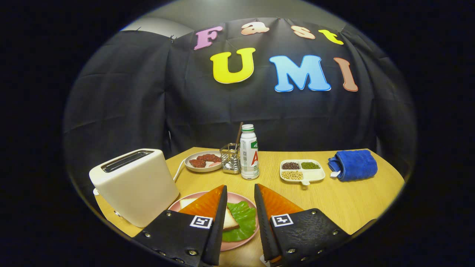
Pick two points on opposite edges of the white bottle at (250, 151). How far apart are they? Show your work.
Physical span ≈ 5.9 cm
Opposite edges: (239, 152), (257, 151)
Apparent span = √((257 - 239)² + (152 - 151)²) = 18 px
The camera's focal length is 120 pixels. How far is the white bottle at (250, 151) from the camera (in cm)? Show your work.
Depth = focal length × physical span / apparent span = 120 × 5.9 / 18 = 39.3 cm
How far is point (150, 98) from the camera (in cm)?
69.4
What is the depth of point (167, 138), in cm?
88.8
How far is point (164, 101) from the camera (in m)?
0.82
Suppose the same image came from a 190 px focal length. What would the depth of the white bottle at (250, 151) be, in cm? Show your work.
Depth = focal length × physical span / apparent span = 190 × 5.9 / 18 = 62.3 cm
